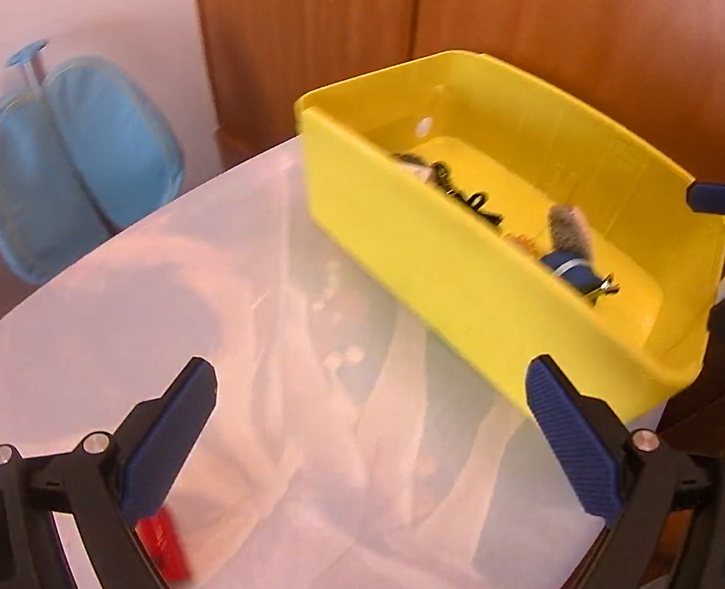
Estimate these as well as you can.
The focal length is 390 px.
Estimate how far from the lens the bin at (468, 295) is.
1. 9.2 inches
2. 2.3 inches
3. 4.6 inches
-> 1. 9.2 inches
What distance is the surface at (172, 335) from the camera at?
1. 3.9 inches
2. 2.3 inches
3. 11.4 inches
4. 6.7 inches
-> 3. 11.4 inches
How far away does the surface at (509, 380) sit from the point where this was shot?
1. 6.5 inches
2. 9.8 inches
-> 2. 9.8 inches
The surface at (274, 290) is less than 31 inches from camera, true?
1. No
2. Yes
-> 2. Yes
Tell me: the surface at (500, 94) or the surface at (341, 177), which is nearer the camera?
1. the surface at (341, 177)
2. the surface at (500, 94)
-> 1. the surface at (341, 177)
Between the surface at (287, 69) and the surface at (569, 263), which is nearer the lens?
1. the surface at (569, 263)
2. the surface at (287, 69)
-> 1. the surface at (569, 263)
